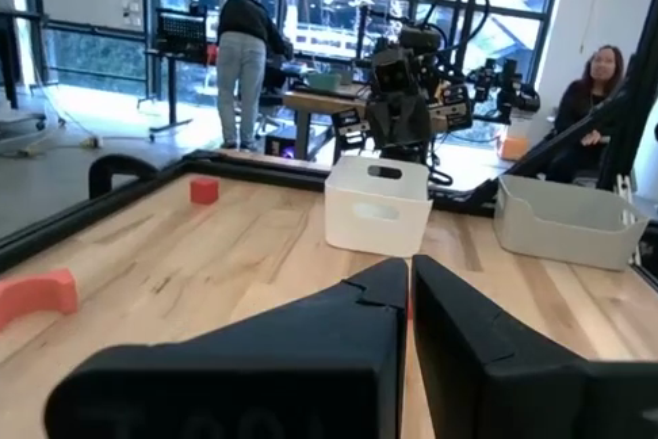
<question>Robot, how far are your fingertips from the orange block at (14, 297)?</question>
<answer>It's 392 mm.</answer>
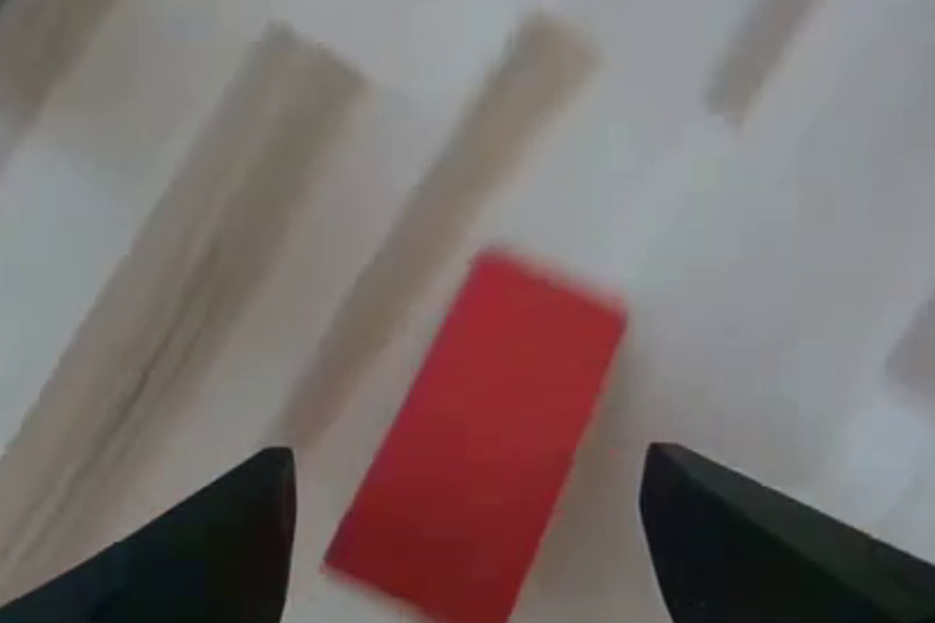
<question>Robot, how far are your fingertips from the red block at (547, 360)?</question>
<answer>It's 28 mm.</answer>
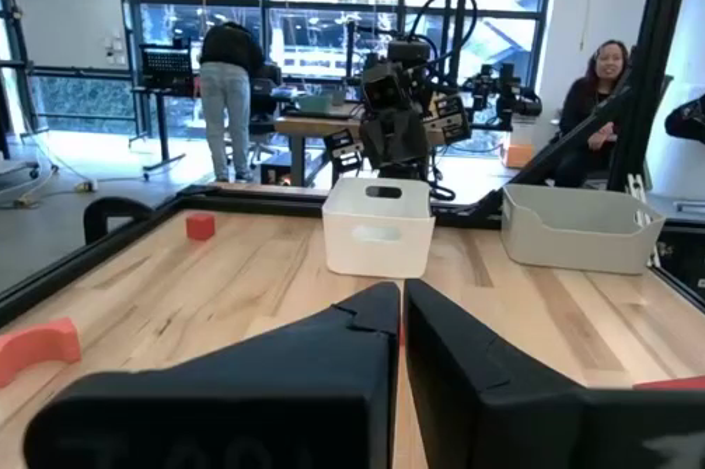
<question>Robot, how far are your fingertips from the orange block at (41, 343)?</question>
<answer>It's 394 mm.</answer>
